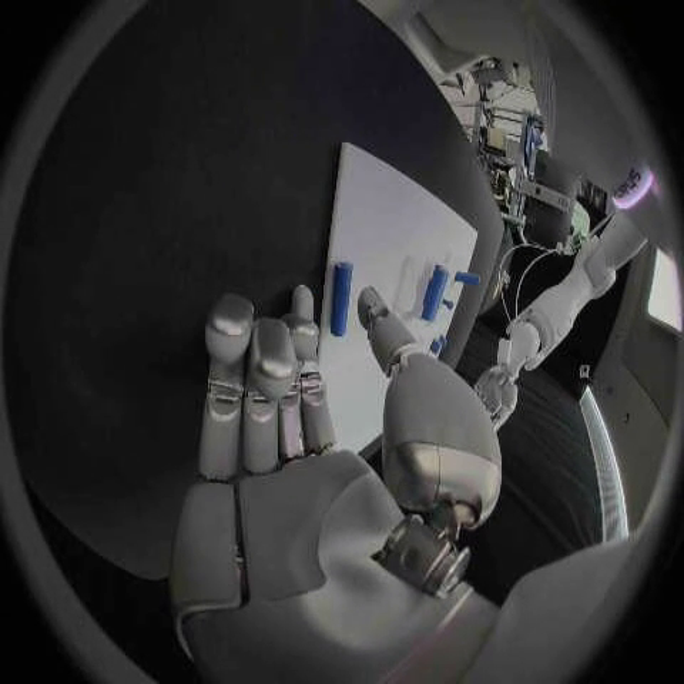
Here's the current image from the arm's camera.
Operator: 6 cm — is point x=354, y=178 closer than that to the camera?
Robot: no
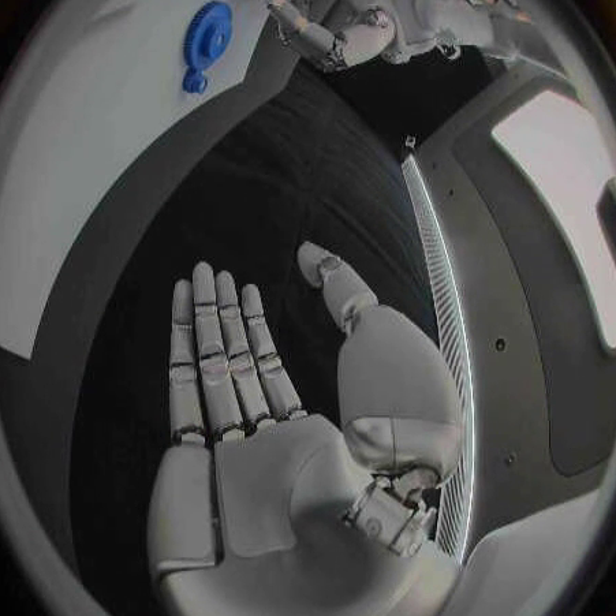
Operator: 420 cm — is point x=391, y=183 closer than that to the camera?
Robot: yes
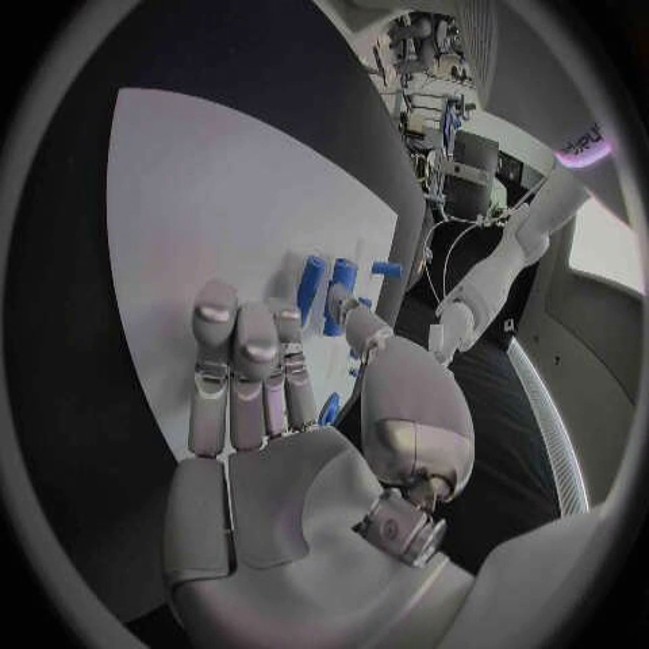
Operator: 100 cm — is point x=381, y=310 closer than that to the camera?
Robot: yes
